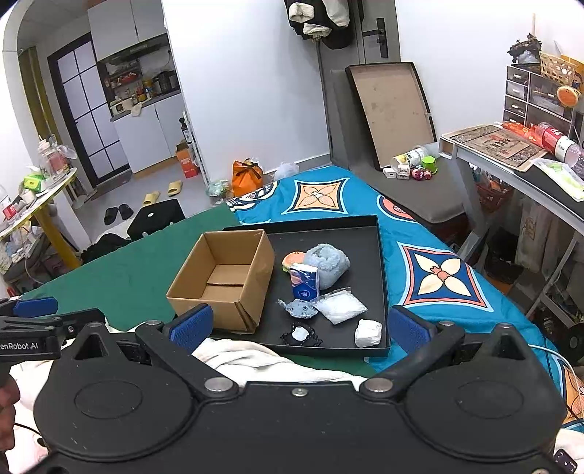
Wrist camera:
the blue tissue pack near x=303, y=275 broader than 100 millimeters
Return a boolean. false
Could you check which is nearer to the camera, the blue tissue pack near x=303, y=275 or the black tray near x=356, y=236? the blue tissue pack
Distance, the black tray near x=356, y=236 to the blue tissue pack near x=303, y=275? 8.4 inches
